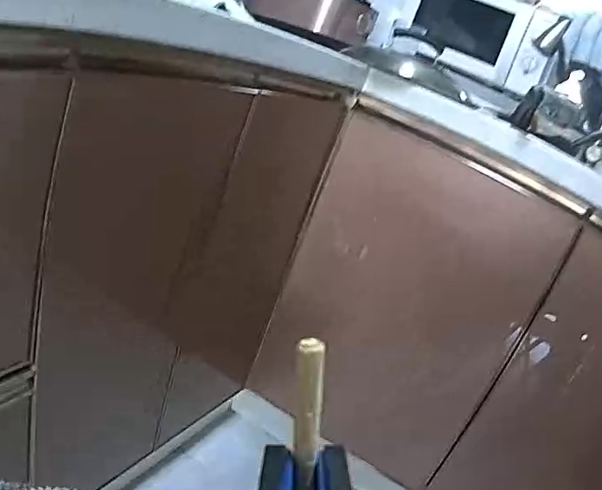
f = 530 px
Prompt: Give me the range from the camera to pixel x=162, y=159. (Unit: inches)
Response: Pixel x=162, y=159 sits about 22.0in away.

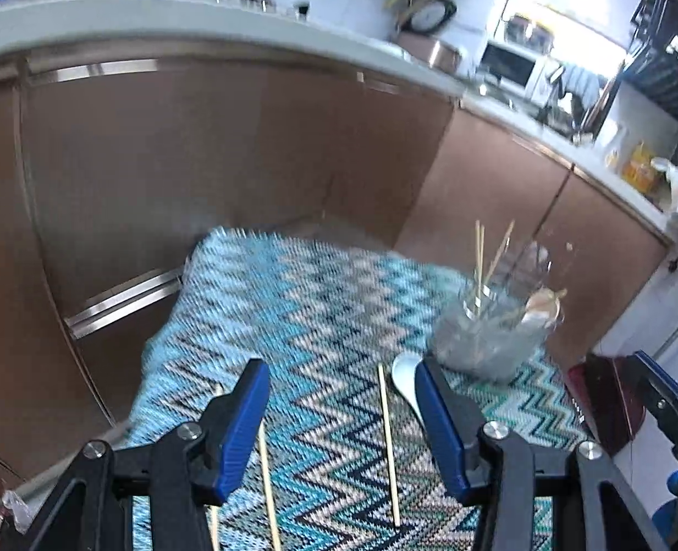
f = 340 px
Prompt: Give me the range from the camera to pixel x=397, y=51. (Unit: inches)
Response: Pixel x=397, y=51 sits about 30.6in away.

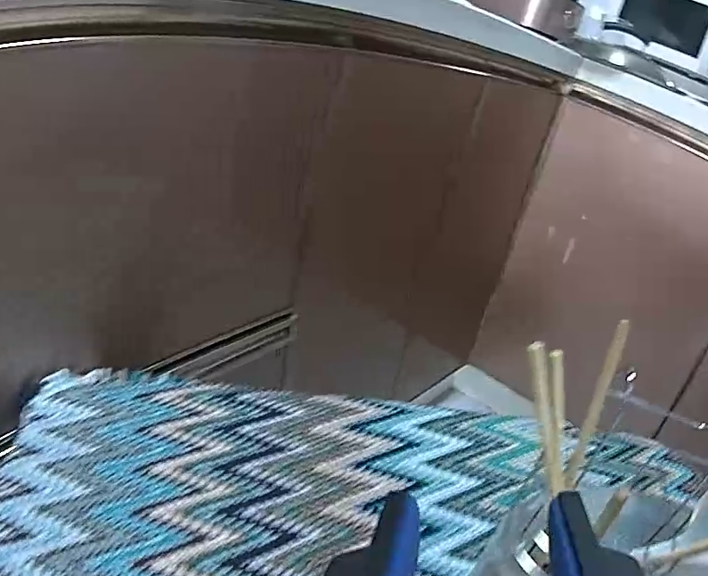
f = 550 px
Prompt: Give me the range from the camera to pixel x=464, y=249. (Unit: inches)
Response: Pixel x=464, y=249 sits about 36.9in away.

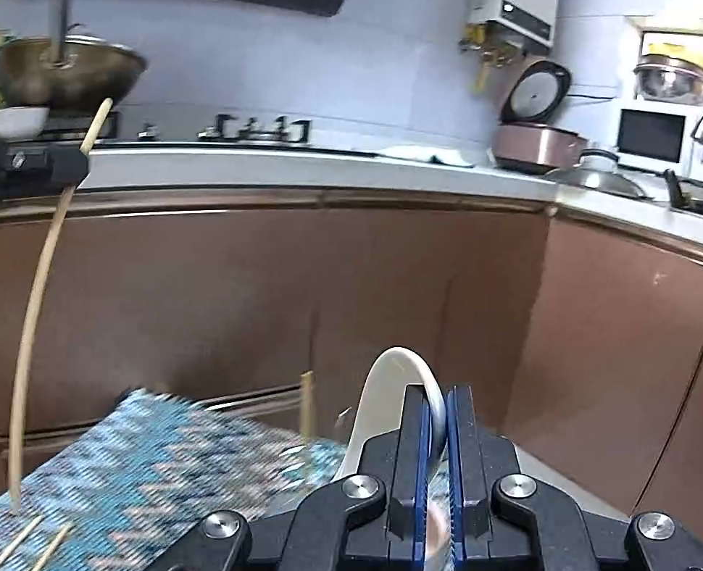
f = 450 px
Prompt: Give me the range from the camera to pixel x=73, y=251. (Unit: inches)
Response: Pixel x=73, y=251 sits about 19.8in away.

